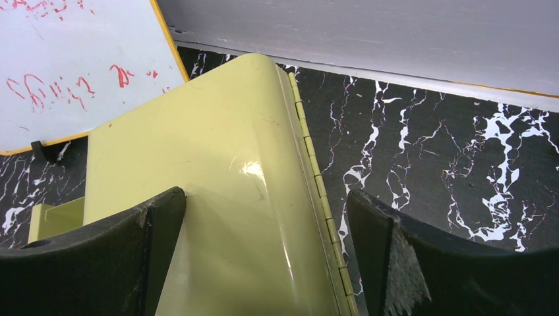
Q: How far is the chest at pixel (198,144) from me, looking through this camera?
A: Somewhere near 16.0 centimetres.
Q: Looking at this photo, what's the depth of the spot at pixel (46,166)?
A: Somewhere near 44.8 centimetres.
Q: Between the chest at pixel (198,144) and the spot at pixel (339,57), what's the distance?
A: About 28.9 centimetres, straight-line.
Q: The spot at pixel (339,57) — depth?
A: Maybe 38.5 centimetres.
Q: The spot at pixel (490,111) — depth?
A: It's about 32.0 centimetres away.
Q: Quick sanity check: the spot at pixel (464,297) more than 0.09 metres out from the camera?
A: no
